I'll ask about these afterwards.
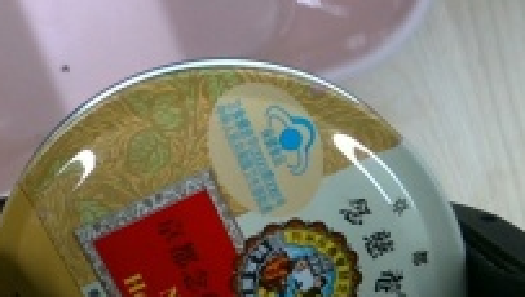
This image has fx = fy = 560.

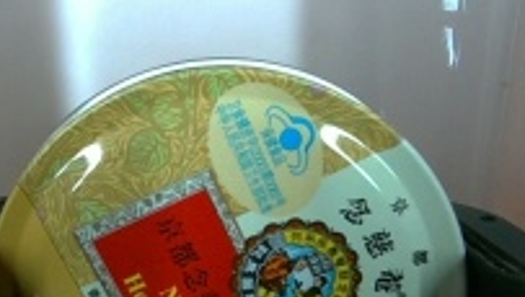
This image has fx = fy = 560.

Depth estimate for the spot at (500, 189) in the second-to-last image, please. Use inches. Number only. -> 11.1
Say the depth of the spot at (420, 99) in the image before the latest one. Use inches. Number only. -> 10.6
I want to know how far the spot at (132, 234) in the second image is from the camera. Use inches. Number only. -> 2.6
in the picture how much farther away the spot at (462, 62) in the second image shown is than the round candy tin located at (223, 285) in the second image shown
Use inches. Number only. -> 2.8
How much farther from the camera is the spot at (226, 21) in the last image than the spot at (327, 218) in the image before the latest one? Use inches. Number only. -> 2.5
